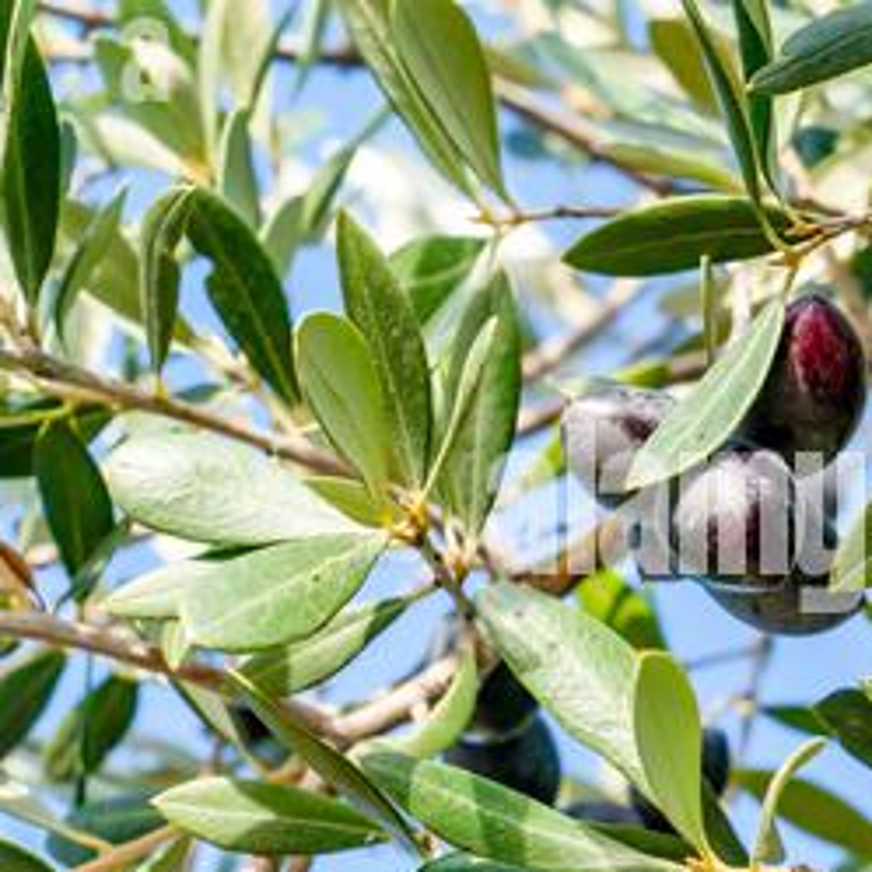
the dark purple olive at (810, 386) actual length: 24 mm
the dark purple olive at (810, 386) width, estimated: 14 mm
